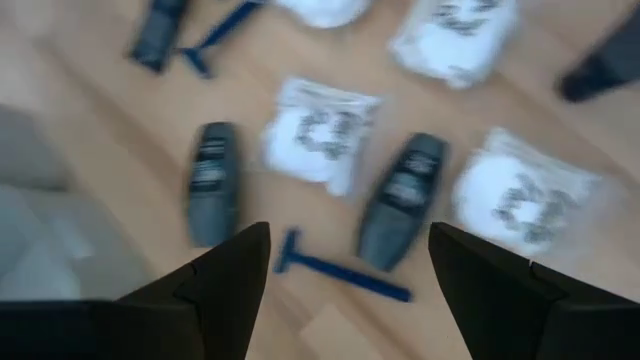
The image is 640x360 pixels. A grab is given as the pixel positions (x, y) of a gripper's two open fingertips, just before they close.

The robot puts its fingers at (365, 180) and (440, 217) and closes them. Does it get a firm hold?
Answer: Yes

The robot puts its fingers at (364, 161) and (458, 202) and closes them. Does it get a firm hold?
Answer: Yes

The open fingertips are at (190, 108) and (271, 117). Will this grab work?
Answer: No

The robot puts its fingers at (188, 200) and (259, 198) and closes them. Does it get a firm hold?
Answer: Yes

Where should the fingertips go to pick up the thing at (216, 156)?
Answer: [[182, 182], [265, 180]]

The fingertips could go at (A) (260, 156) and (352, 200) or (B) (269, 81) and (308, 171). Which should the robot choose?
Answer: A

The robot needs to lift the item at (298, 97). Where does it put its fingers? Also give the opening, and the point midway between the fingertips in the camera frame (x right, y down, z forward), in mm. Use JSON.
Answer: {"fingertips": [[296, 182], [325, 82]], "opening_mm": 90, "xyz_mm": [-10, -44, 279]}

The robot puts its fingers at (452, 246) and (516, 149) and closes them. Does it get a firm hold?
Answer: No

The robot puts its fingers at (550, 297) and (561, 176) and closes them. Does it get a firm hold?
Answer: No

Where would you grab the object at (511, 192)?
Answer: [[482, 242], [543, 144]]

